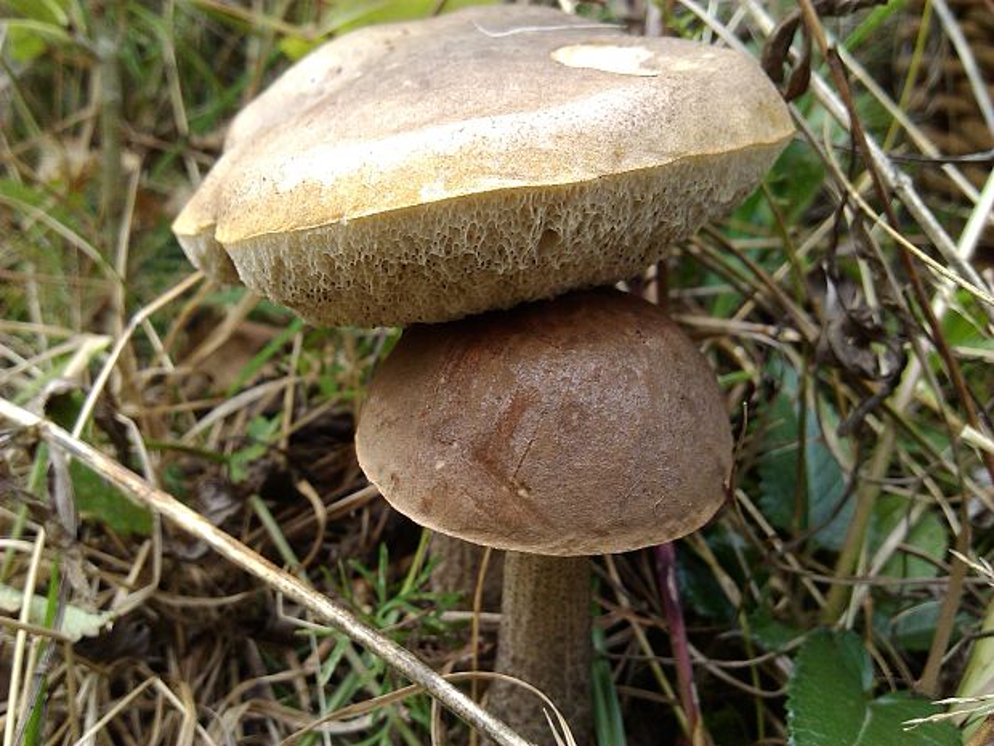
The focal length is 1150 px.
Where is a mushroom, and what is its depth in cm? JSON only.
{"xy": [549, 461], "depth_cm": 18.4}
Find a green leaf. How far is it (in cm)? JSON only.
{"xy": [815, 470], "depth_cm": 25.4}
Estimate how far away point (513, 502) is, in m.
0.184
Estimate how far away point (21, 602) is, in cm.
22.3
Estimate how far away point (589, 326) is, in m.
0.196
